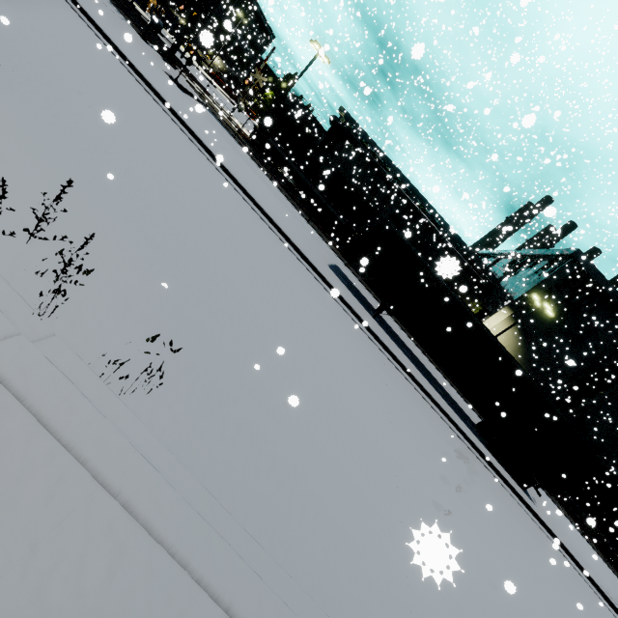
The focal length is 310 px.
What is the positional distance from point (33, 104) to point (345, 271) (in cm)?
1773

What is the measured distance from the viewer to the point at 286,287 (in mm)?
9445

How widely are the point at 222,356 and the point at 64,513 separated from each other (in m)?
2.86

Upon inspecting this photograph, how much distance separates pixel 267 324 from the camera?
677 cm

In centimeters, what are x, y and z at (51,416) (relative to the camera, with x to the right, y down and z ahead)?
(-191, 80, 230)

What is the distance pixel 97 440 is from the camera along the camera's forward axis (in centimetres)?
243

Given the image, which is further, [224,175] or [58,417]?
[224,175]

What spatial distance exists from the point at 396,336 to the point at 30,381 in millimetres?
16591

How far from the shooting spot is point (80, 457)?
2.28 m

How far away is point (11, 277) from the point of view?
312cm

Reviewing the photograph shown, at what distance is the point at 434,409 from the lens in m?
13.4

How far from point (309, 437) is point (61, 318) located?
3.79m

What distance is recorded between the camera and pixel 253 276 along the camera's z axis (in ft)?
26.2

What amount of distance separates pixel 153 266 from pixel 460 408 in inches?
691

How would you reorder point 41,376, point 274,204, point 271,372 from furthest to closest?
1. point 274,204
2. point 271,372
3. point 41,376

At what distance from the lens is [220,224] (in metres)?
8.78

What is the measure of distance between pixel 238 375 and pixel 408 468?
5068 millimetres

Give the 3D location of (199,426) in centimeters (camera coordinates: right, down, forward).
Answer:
(-128, 137, 361)

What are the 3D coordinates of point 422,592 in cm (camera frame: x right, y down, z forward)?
(171, 428, 466)

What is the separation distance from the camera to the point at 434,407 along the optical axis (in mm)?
13383

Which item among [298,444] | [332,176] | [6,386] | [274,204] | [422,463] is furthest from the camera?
[332,176]

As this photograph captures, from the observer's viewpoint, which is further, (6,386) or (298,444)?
(298,444)

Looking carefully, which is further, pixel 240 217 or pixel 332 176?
pixel 332 176
